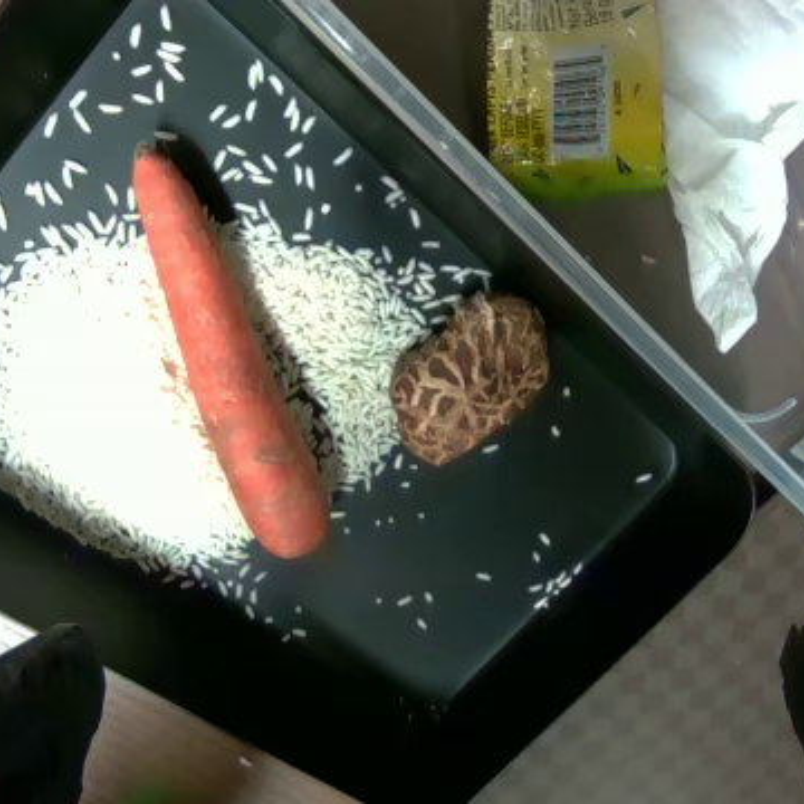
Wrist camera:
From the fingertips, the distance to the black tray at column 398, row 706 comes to twenty-four centimetres.
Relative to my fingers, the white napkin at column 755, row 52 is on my right.
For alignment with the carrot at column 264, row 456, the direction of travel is left.
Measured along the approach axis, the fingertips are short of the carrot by thirteen centimetres.
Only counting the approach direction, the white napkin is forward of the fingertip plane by seventeen centimetres.
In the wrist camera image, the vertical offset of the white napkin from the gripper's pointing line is seven centimetres up.
